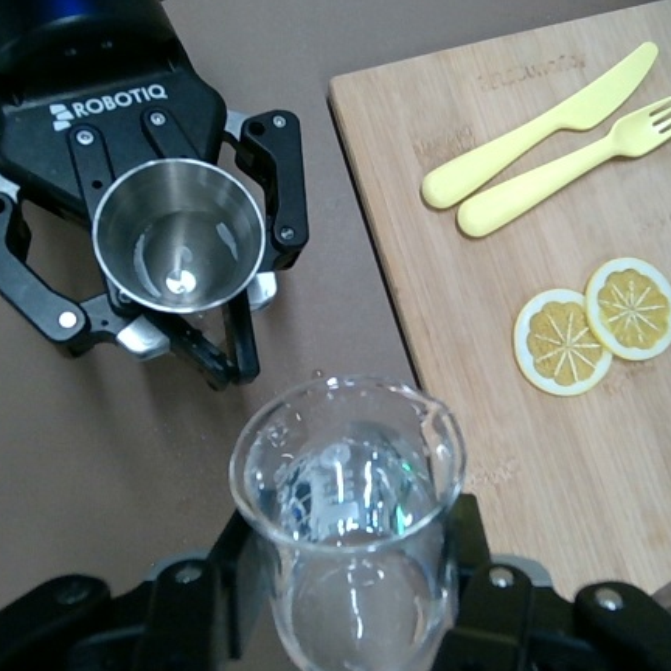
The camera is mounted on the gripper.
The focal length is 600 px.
To bring the metal cup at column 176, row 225 to the middle of the view, should the image content be dragged left or right?
1: left
2: right

2: right

Which side of the frame should the arm head for if it wants to touch the metal cup: left or right?
1: right
2: left

2: left

